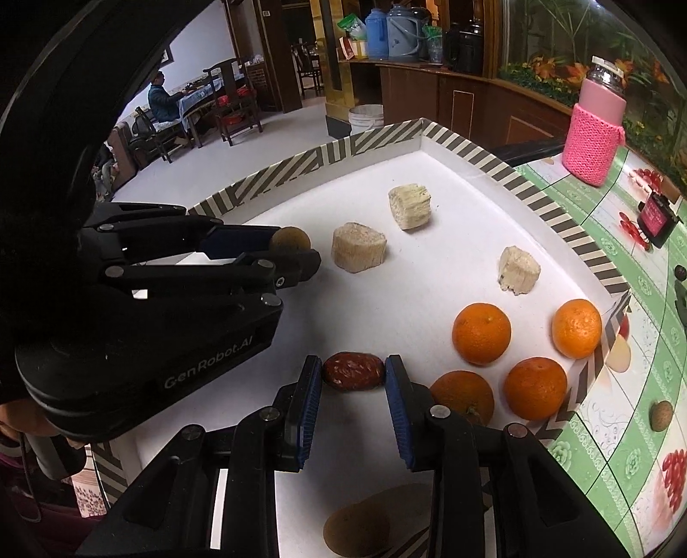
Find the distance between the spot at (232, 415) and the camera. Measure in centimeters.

Roughly 11.8 cm

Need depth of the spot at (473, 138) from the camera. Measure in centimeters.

Roughly 107.5 cm

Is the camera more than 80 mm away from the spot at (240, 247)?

Yes

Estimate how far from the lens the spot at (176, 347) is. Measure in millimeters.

Roughly 51 mm

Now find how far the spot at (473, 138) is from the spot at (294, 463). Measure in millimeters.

Roughly 1472 mm

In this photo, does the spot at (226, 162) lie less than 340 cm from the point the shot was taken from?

Yes

